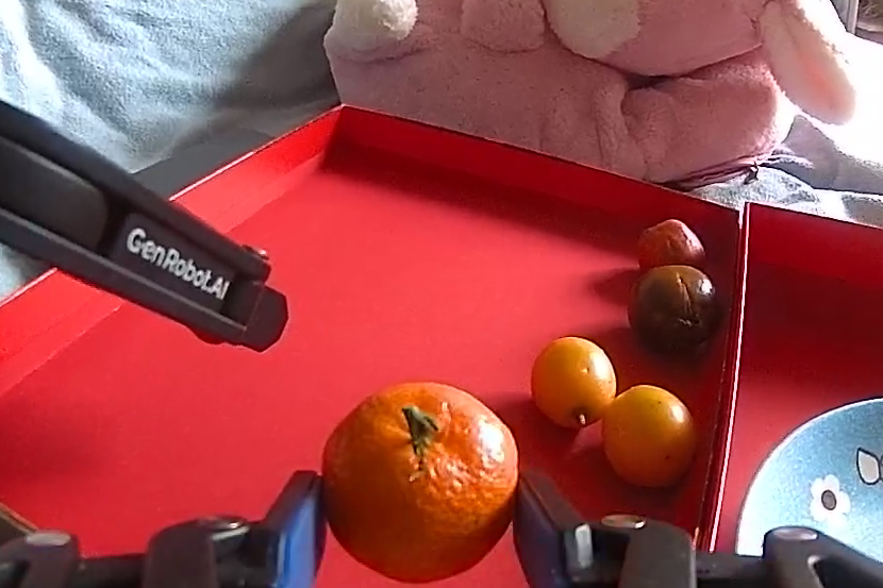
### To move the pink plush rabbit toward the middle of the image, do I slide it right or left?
left

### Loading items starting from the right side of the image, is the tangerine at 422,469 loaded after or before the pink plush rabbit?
after

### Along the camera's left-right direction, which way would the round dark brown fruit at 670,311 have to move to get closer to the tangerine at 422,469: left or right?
left

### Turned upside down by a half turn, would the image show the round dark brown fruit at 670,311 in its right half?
no

